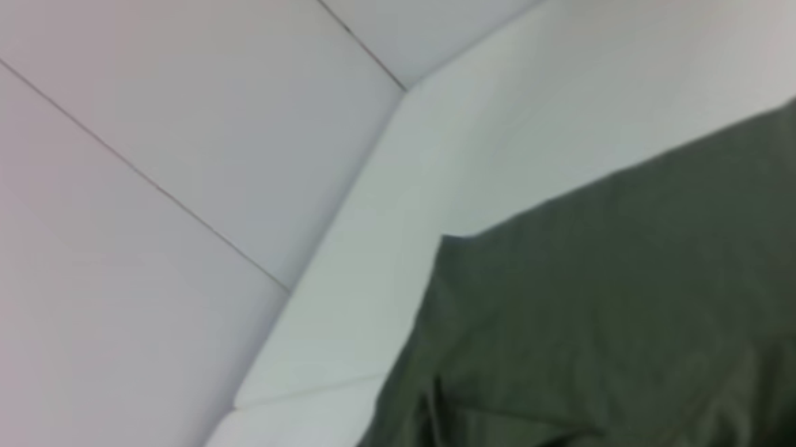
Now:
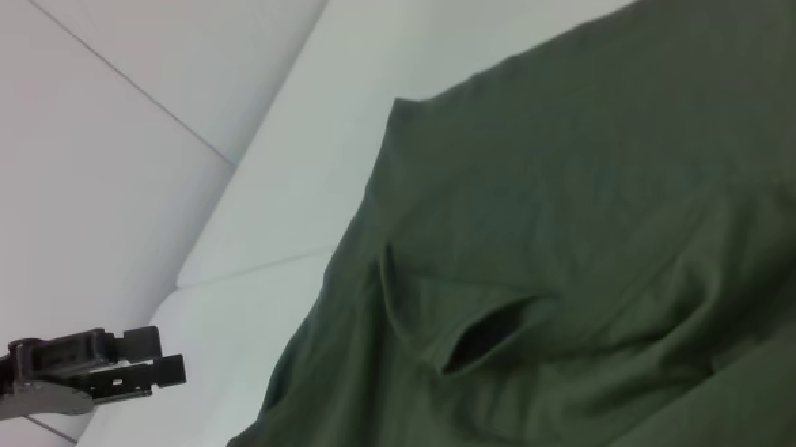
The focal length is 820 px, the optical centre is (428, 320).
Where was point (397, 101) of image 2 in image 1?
[443, 237]
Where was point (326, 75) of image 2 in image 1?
[376, 208]
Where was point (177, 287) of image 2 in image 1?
[234, 407]
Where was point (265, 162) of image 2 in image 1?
[319, 289]
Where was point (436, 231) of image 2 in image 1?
[482, 364]
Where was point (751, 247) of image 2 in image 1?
[779, 395]
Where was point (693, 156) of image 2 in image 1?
[721, 304]
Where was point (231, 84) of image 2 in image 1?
[288, 217]
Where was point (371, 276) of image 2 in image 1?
[420, 405]
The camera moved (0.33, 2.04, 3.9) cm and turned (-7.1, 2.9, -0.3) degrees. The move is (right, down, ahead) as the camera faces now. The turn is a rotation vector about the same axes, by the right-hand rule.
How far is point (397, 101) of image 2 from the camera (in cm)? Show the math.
Match in image 1: (443, 237)
Lens distortion: small
With the camera's turn undone = (443, 237) rotated by (7.1, -2.9, 0.3) degrees = (402, 132)
Parallax in y = 132 − 101 = 31 px
Pixels from centre = 132 − 320 = -188 px
Depth = (focal length × move down − pixels from centre × move ahead) / parallax = (820 × 2.04 − (-188) × 3.9) / 31 = (1672.8 − (-733.2)) / 31 = 2406 / 31 = 77.6 cm
